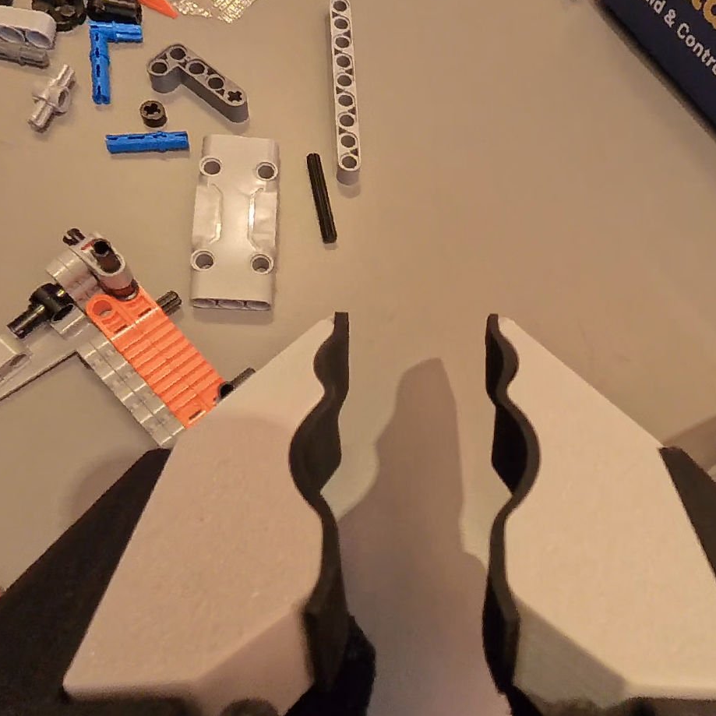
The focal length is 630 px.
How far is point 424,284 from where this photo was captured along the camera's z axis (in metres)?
0.202

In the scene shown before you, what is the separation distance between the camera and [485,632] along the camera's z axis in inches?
6.20

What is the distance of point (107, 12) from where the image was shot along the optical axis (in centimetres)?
22.0

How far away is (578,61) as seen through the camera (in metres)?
0.238

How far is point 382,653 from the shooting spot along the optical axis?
164 millimetres

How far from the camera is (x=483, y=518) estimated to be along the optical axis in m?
0.178

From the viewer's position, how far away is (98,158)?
0.207m

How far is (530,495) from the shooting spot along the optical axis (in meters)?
0.082

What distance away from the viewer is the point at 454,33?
0.777ft
